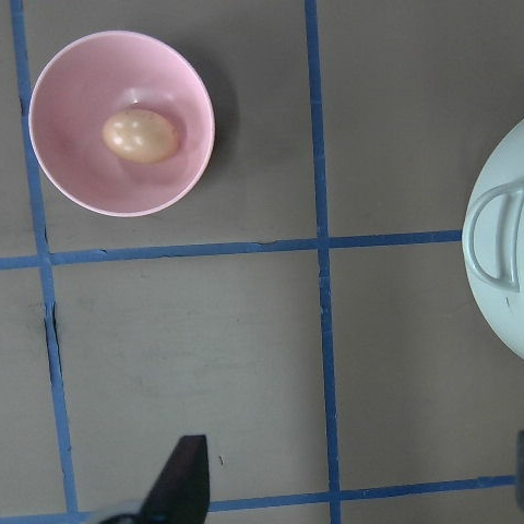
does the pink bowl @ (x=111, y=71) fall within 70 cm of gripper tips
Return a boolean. True
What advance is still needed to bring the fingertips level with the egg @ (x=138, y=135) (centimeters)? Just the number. 26
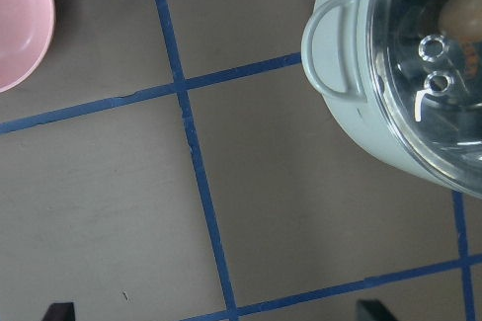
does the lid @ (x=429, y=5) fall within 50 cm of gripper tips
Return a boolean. True
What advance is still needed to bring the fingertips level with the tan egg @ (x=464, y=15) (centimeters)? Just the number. 21
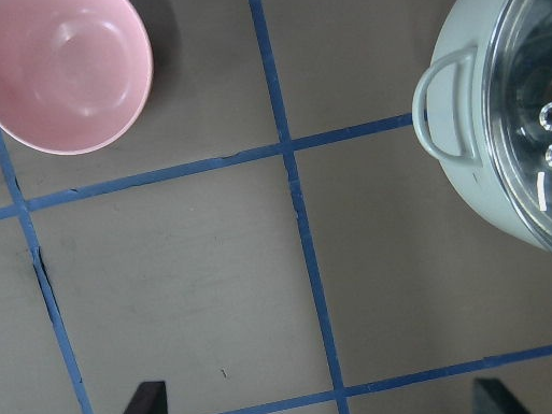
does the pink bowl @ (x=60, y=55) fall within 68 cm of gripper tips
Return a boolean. True
